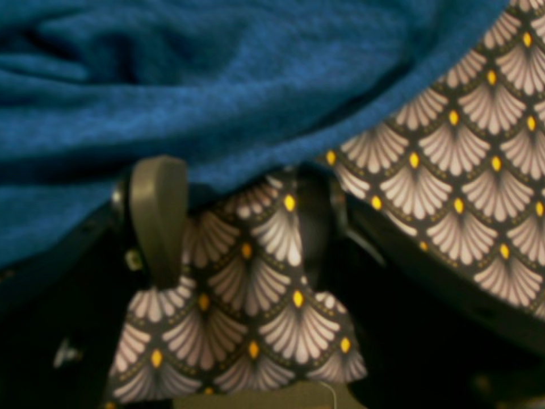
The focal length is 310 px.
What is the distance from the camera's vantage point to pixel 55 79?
0.354ft

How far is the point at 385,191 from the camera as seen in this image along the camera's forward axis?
14.1cm

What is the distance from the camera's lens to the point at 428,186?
0.15 meters

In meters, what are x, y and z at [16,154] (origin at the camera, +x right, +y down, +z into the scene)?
(-0.095, -0.018, 0.105)

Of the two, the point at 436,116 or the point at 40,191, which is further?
the point at 436,116

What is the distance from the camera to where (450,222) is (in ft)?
0.48

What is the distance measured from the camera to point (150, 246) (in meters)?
0.08

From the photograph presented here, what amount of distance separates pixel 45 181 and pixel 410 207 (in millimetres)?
151

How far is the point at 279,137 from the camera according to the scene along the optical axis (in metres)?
0.13

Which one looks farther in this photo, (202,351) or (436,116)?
(436,116)

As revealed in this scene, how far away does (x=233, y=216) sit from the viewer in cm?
12.6

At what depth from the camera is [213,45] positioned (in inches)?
4.77

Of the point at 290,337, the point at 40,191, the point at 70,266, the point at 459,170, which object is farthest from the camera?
the point at 459,170

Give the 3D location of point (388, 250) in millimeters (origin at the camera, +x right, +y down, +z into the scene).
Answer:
(26, 10, 74)

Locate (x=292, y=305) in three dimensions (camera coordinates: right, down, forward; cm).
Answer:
(0.8, 4.2, 12.9)

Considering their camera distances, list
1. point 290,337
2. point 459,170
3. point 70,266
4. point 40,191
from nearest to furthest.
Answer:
1. point 70,266
2. point 40,191
3. point 290,337
4. point 459,170

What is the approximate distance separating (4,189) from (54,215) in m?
0.02

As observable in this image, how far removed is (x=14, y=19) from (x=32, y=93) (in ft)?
0.08

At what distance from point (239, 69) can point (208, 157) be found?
0.04 meters

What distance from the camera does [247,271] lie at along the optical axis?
0.13m

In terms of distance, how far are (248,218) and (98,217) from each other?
0.06 metres

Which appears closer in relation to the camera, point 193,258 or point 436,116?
point 193,258
